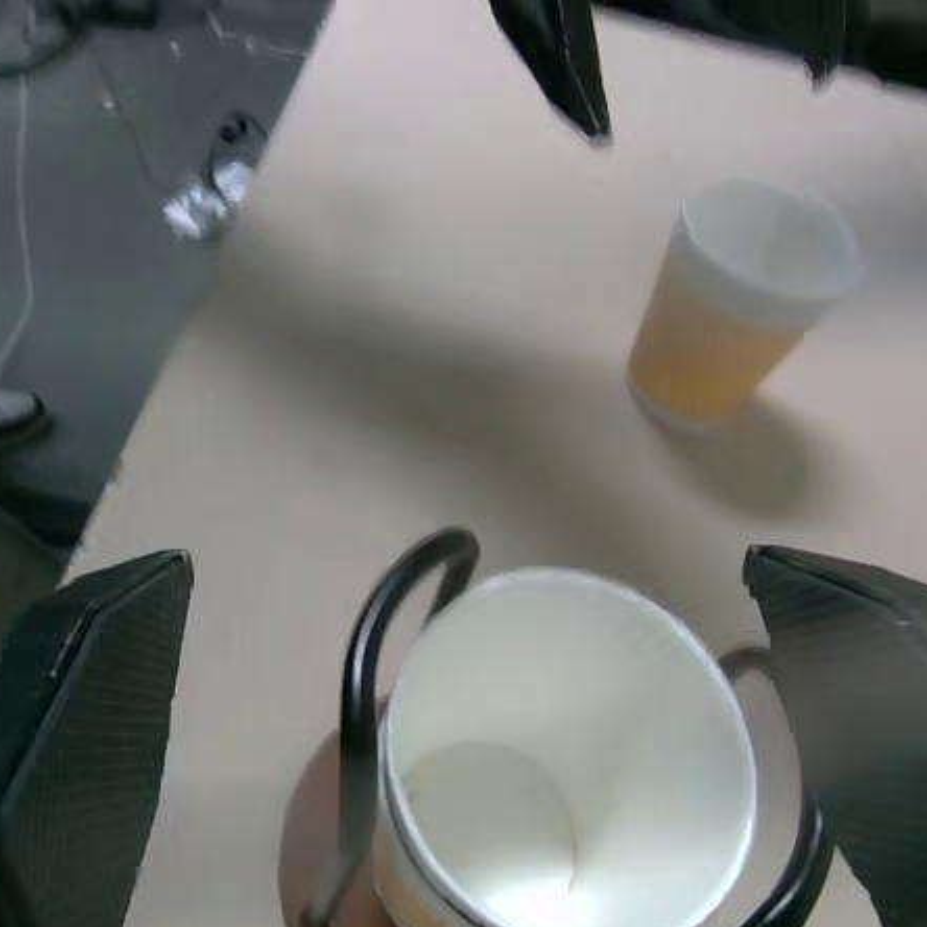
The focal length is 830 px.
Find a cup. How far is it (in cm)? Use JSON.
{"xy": [763, 259], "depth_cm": 30.8}
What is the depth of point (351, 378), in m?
0.352
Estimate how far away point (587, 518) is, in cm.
32.8
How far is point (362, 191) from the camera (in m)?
0.430
